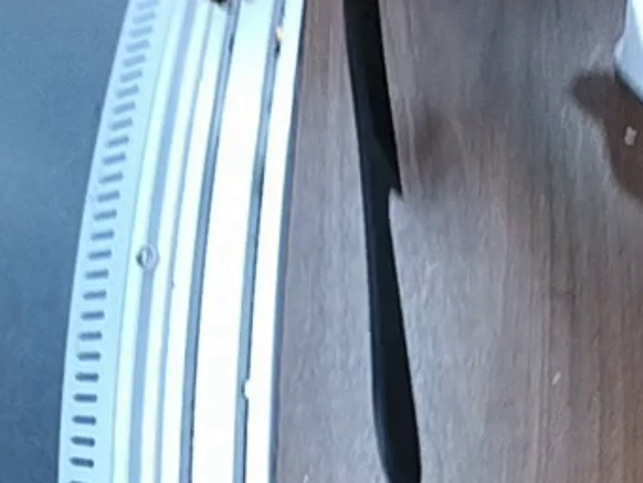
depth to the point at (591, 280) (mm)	234
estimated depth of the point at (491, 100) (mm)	275
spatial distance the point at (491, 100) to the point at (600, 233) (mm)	78
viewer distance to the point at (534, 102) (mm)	267
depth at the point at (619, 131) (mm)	248
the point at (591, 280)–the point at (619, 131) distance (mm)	67
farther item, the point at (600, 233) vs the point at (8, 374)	point at (8, 374)
